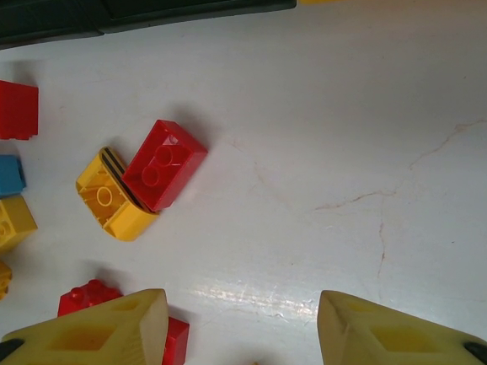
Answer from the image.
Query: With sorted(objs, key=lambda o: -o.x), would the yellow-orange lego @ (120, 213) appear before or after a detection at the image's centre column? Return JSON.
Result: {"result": "after"}
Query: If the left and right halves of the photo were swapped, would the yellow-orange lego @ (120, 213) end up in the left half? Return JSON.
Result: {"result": "no"}
